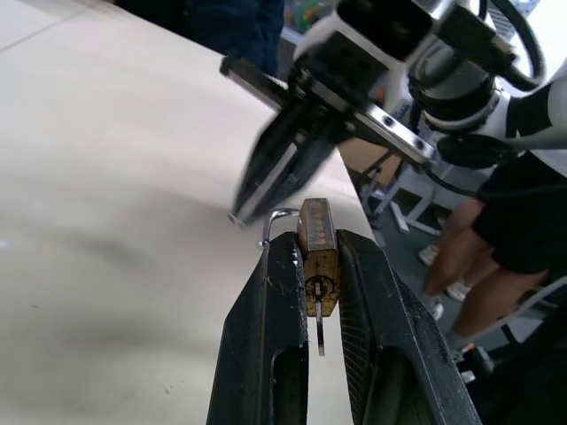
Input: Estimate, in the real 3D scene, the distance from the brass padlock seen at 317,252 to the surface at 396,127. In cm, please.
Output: 10.3 cm
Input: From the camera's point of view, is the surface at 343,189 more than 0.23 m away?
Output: Yes
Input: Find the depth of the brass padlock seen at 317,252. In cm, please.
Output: 8.9 cm
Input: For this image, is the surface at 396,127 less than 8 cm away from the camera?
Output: No
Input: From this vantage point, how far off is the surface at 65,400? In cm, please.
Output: 14.2 cm
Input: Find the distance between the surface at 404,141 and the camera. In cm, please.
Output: 16.5 cm
